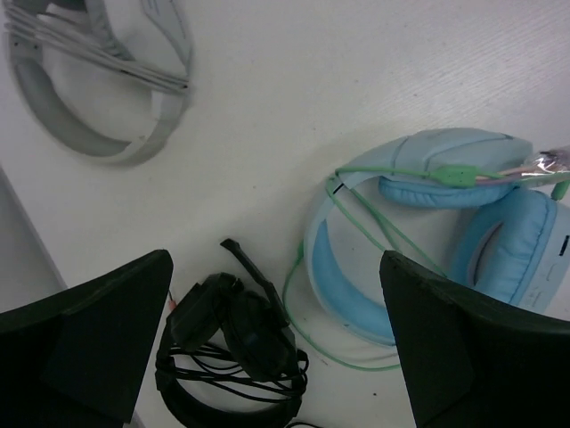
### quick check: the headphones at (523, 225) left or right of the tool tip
right

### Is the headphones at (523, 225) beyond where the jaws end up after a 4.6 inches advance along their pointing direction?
No.

